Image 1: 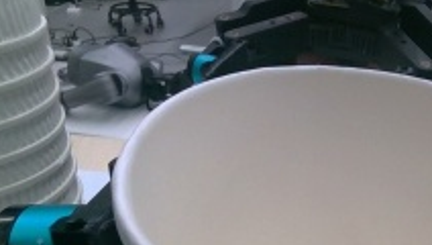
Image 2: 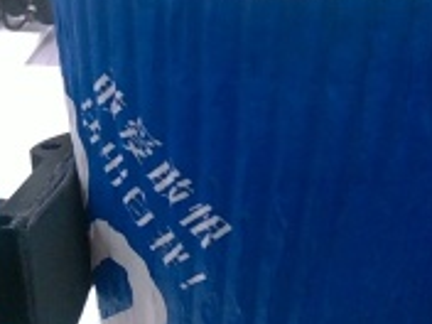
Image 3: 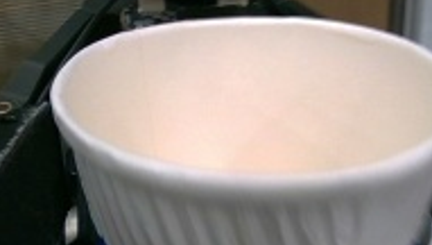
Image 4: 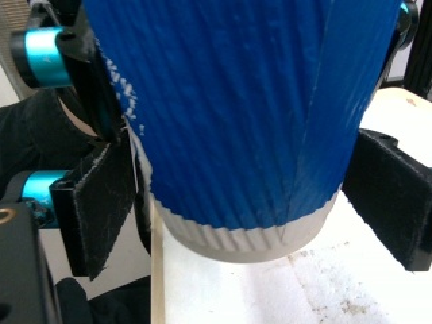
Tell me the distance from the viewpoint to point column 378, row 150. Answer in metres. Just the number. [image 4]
0.1
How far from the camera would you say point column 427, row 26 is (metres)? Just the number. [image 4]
1.2
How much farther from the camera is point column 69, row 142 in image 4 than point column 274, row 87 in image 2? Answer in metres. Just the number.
0.2
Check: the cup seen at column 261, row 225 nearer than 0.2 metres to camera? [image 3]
Yes.
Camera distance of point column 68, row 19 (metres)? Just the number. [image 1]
3.3
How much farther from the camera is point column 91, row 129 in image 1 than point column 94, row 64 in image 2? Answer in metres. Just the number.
1.8
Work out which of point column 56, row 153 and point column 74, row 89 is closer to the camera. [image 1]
point column 56, row 153
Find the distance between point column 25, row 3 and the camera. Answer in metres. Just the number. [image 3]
2.4
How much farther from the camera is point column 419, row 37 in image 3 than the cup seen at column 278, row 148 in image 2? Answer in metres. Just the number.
2.0
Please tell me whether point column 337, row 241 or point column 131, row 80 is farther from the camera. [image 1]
point column 131, row 80
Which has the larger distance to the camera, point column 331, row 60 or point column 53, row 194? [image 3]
point column 331, row 60
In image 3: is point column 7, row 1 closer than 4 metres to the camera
Yes.
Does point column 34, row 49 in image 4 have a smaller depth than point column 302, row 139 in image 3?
Yes.
